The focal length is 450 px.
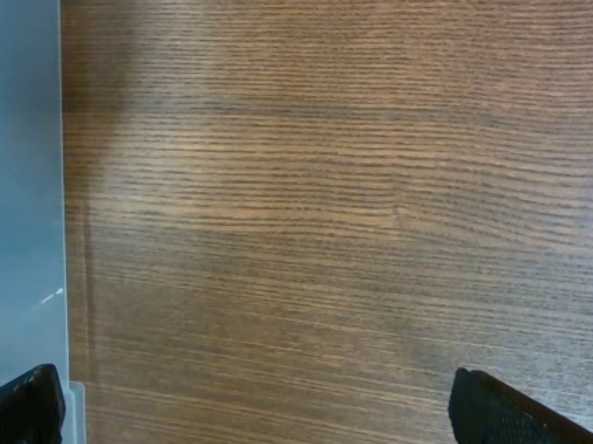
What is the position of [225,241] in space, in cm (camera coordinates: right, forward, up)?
(-3.2, 20.0, -0.9)

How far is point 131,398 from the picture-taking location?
21.6cm

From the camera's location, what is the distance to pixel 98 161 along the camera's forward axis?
0.201 metres

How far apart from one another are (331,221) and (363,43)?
7.4 centimetres

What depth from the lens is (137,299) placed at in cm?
20.8

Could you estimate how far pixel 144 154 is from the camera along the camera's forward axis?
0.198 m

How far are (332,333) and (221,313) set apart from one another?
0.169 feet

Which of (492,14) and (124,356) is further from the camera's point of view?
(124,356)

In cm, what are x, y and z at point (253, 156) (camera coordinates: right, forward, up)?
(-1.9, 19.3, 2.8)

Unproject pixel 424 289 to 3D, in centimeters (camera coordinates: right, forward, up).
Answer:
(5.4, 19.3, -2.9)

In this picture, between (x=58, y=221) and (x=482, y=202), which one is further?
(x=58, y=221)

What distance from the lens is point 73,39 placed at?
195 mm

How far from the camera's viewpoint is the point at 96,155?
201 mm

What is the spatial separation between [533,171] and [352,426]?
0.135 metres

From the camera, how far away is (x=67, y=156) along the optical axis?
202 mm

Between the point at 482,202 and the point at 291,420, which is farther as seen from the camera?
the point at 291,420

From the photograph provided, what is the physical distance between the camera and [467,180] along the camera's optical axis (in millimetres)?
185

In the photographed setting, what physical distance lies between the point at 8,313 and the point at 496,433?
22.8 centimetres

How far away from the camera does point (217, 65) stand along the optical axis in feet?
0.622

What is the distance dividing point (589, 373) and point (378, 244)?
0.333ft

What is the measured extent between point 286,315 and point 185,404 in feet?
0.226
